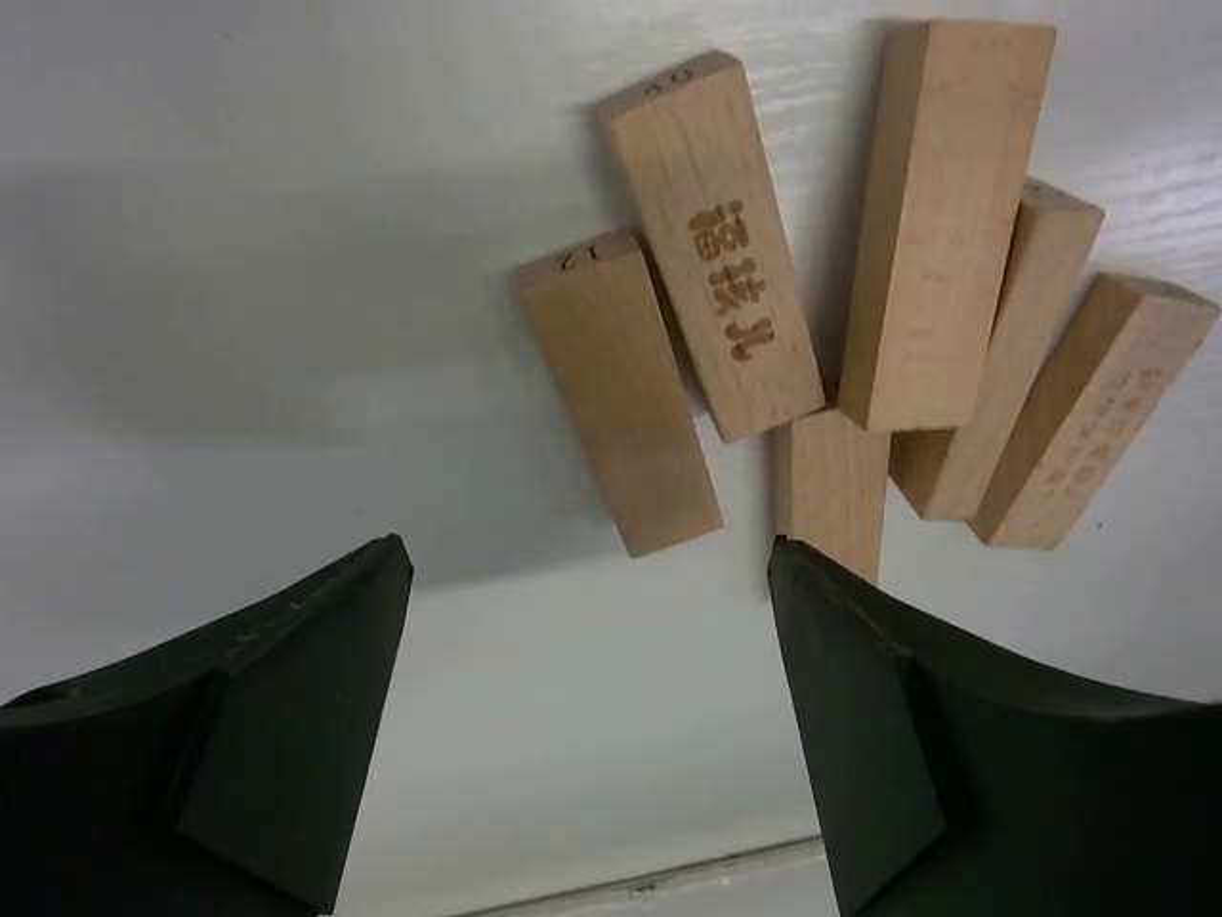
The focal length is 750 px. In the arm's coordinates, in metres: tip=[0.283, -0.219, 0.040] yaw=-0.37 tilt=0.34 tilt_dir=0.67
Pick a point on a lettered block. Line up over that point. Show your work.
Lettered block: at (829, 467)
Where the gripper would land: (562, 455)
Error right in the image: about 0.062 m
Error up in the image: about -0.003 m
Image right, in the arm's axes = (cos(yaw), sin(yaw)) = (cos(-0.37), sin(-0.37)) = (0.932, -0.362)
Image up, in the arm's axes = (-sin(yaw), cos(yaw)) = (0.362, 0.932)
Move = error right * image right + error up * image up = 0.062 * (0.932, -0.362) + (-0.003) * (0.362, 0.932) = (0.057, -0.025) m
Target = tip + move = (0.283, -0.219) + (0.057, -0.025) = (0.340, -0.244) m
Distance to move = sqrt(0.057^2 + (-0.025)^2) = 0.062 m
Lined up already (within 0.02 m)? 0.062 >= 0.02, so no
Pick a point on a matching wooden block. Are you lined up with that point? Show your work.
Matching wooden block: at (587, 295)
Where the gripper would land: (562, 455)
Error right in the image: about 0.005 m
Error up in the image: about 0.045 m
Image right, in the arm's axes = (cos(yaw), sin(yaw)) = (cos(-0.37), sin(-0.37)) = (0.932, -0.362)
Image up, in the arm's axes = (-sin(yaw), cos(yaw)) = (0.362, 0.932)
Move = error right * image right + error up * image up = 0.005 * (0.932, -0.362) + 0.045 * (0.362, 0.932) = (0.021, 0.040) m
Target = tip + move = (0.283, -0.219) + (0.021, 0.040) = (0.304, -0.179) m
Distance to move = sqrt(0.021^2 + 0.040^2) = 0.045 m
Lined up (within 0.02 m)? 0.045 >= 0.02, so no
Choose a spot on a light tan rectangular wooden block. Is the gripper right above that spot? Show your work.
Light tan rectangular wooden block: at (680, 128)
Where the gripper would land: (562, 455)
Error right in the image: about 0.022 m
Error up in the image: about 0.074 m
Image right, in the arm's axes = (cos(yaw), sin(yaw)) = (cos(-0.37), sin(-0.37)) = (0.932, -0.362)
Image up, in the arm's axes = (-sin(yaw), cos(yaw)) = (0.362, 0.932)
Move = error right * image right + error up * image up = 0.022 * (0.932, -0.362) + 0.074 * (0.362, 0.932) = (0.047, 0.061) m
Target = tip + move = (0.283, -0.219) + (0.047, 0.061) = (0.330, -0.158) m
Distance to move = sqrt(0.047^2 + 0.061^2) = 0.077 m
Lined up (within 0.02 m)? 0.077 >= 0.02, so no
